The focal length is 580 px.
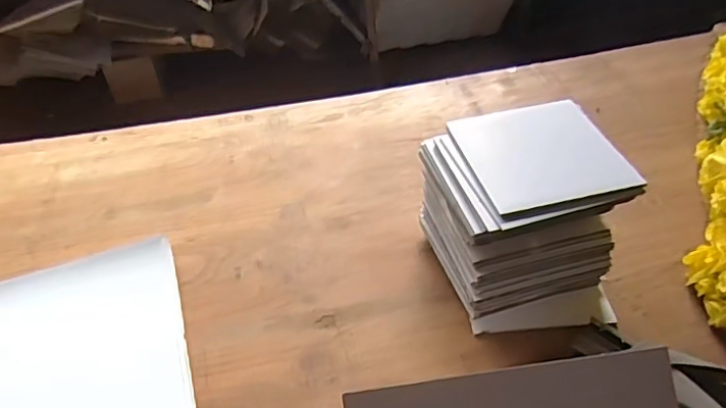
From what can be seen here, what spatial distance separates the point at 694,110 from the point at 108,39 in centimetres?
181.9

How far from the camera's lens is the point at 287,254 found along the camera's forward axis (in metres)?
0.727

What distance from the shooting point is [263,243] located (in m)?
0.742

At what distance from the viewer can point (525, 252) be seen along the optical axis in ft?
1.986

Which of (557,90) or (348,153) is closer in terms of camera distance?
(348,153)

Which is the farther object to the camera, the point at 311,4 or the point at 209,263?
the point at 311,4

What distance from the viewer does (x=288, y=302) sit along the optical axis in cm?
67.4

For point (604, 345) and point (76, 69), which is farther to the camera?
point (76, 69)

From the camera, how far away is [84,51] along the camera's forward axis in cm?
196.6

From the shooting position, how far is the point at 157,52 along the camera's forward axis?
2.103m

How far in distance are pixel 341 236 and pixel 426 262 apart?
0.118m

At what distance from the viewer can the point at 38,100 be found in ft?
7.036

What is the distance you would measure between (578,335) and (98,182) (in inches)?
26.35

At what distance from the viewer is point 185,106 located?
7.566 ft

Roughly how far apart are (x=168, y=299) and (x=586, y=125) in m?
0.521

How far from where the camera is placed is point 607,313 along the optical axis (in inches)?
25.08

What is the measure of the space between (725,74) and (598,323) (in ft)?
1.557

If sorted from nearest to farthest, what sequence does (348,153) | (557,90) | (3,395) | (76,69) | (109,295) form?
1. (3,395)
2. (109,295)
3. (348,153)
4. (557,90)
5. (76,69)

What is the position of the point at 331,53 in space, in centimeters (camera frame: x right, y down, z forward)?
(-11.8, -57.3, 219.2)

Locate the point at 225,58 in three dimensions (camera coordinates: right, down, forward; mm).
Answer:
(-528, -559, 2215)

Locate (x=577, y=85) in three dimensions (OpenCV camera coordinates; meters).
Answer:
(0.354, -0.196, 0.949)

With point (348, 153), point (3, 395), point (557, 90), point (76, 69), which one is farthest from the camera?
point (76, 69)

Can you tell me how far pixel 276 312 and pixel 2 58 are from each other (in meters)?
1.731
